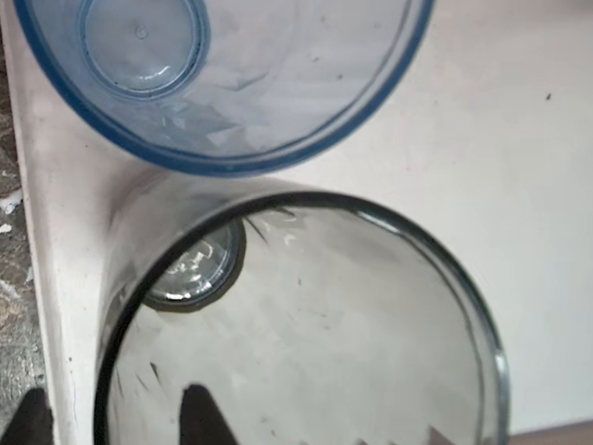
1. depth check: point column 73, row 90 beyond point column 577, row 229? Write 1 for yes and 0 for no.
0
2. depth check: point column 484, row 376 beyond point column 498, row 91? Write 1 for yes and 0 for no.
0
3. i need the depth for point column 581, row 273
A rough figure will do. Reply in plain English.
About 325 millimeters.
